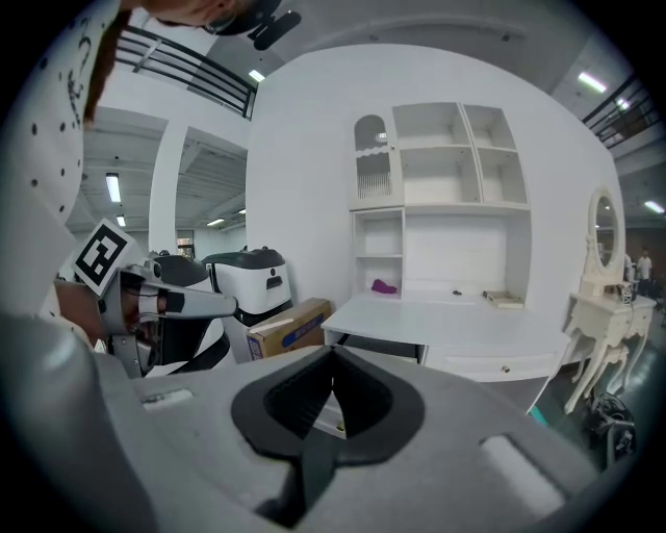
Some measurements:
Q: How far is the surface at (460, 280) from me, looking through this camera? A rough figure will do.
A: 83 cm
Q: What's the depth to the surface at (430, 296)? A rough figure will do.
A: 83 cm
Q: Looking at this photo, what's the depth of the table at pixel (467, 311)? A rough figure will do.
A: 59 cm
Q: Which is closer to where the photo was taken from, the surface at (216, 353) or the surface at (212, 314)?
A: the surface at (212, 314)
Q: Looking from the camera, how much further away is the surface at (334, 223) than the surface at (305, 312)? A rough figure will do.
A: 22 cm
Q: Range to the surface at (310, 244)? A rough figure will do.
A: 126 cm
